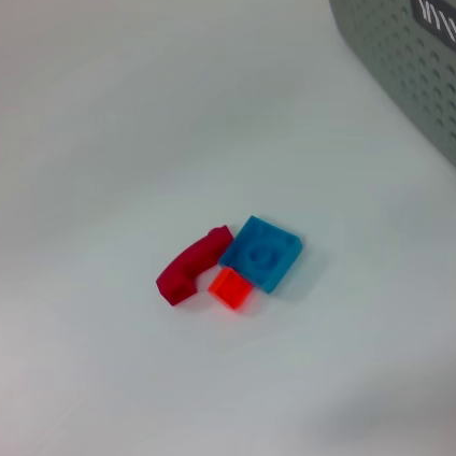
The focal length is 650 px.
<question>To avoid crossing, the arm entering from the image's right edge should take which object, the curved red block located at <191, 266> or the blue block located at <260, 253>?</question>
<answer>the blue block</answer>
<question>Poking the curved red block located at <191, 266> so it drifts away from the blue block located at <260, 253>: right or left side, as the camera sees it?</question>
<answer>right</answer>
